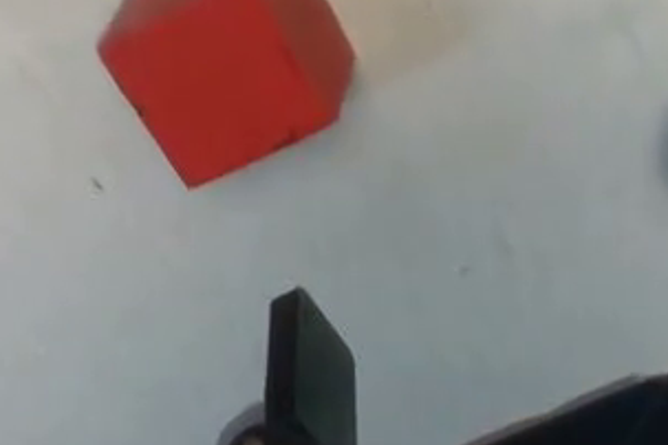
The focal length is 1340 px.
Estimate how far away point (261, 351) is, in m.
0.481
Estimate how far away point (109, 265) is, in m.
0.463
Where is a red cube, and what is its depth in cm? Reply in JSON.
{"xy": [225, 47], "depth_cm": 35.6}
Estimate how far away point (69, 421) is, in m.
0.511
